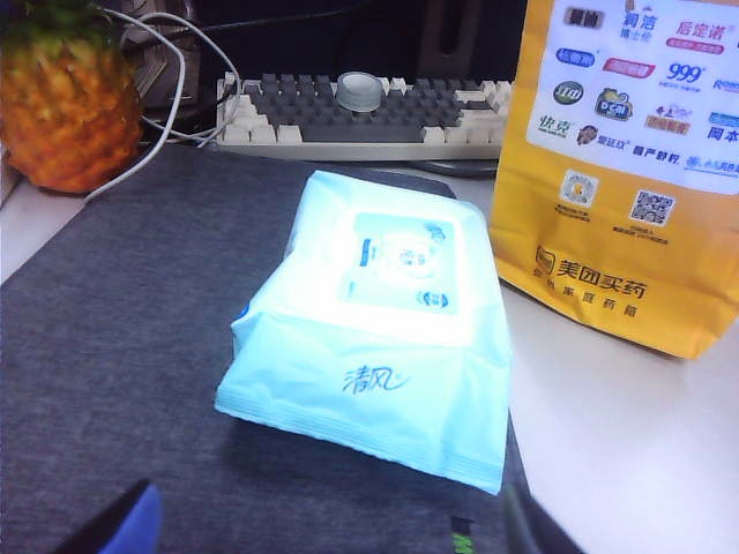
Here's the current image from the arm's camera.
sideways move to the pineapple at (71, 110):
left by 214 mm
sideways move to the bag at (371, 343):
right by 5 mm
the pineapple at (71, 110) vertical misalignment, end effector frame:
up by 2 mm
axial distance tip to the bag at (371, 343):
118 mm
